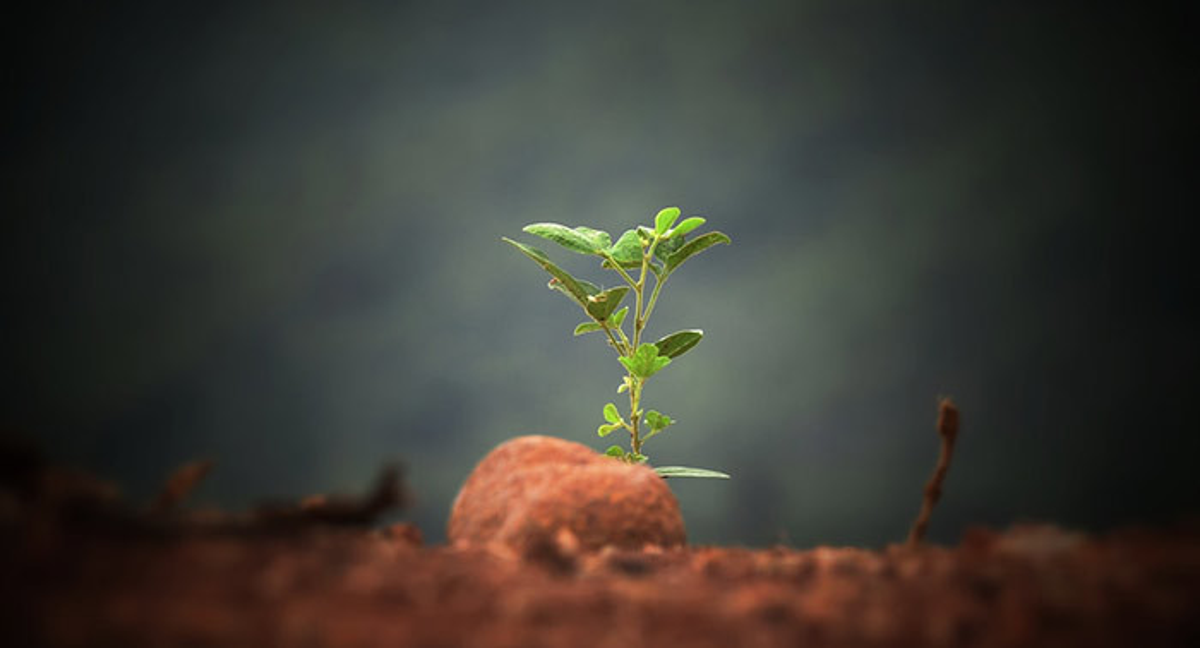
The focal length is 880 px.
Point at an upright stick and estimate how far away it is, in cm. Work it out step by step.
Pixel: (940, 470)
Edge pixels: (914, 546), (954, 403)
Apparent span = √((954 - 914)² + (546 - 403)²) = 148 px
Actual span ≈ 3.9 cm
Distance = focal length · actual span / apparent span = 880 · 3.9 / 148 = 23.2 cm
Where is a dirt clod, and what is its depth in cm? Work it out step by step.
Pixel: (563, 499)
Edge pixels: (458, 494), (678, 506)
Apparent span = √((678 - 458)² + (506 - 494)²) = 220 px
Actual span ≈ 6.2 cm
Distance = focal length · actual span / apparent span = 880 · 6.2 / 220 = 24.8 cm
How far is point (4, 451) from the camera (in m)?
0.163
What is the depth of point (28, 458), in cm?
16.3
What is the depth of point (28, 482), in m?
0.162
